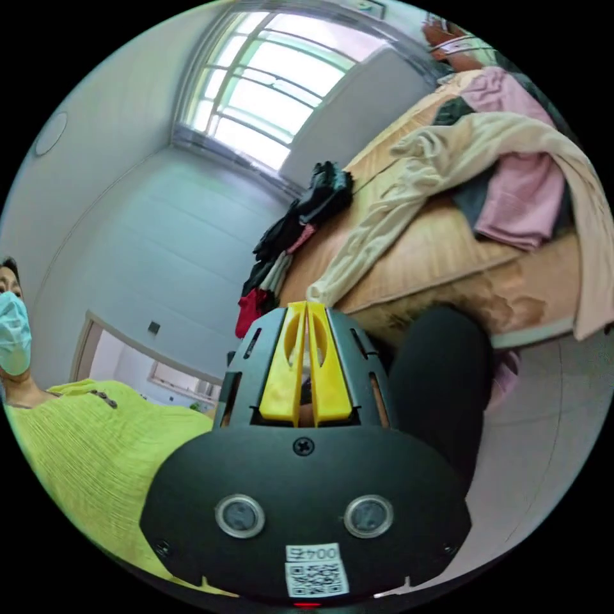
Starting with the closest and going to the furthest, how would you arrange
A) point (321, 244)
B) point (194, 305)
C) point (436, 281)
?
point (436, 281) → point (321, 244) → point (194, 305)

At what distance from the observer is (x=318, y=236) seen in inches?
46.48

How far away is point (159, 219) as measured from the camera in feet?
5.833

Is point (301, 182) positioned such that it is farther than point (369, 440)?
Yes

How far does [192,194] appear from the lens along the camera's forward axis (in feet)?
6.750

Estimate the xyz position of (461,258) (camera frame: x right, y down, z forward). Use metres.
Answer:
(0.284, -0.105, 0.257)

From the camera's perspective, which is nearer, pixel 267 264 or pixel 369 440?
pixel 369 440

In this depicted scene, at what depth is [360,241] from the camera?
0.608m

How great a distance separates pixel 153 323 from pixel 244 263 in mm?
1382

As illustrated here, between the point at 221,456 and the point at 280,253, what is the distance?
1.543m

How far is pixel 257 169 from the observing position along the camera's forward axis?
7.869ft

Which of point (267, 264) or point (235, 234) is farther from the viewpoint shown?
point (235, 234)

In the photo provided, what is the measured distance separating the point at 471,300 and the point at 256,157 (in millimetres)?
3586

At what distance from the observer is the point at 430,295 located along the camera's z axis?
0.313 metres

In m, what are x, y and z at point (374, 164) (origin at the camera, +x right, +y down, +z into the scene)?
(0.439, -1.017, 0.927)

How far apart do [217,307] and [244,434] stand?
2255 mm

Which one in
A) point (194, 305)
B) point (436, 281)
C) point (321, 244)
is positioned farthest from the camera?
point (194, 305)

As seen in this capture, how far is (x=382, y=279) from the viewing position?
17.38 inches

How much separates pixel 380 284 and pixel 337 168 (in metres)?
1.095

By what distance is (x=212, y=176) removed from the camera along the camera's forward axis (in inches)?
88.29

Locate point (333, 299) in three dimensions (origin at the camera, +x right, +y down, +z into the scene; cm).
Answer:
(7.3, -4.6, 54.9)

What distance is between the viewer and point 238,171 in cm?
245.1

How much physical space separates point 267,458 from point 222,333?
220.2 centimetres
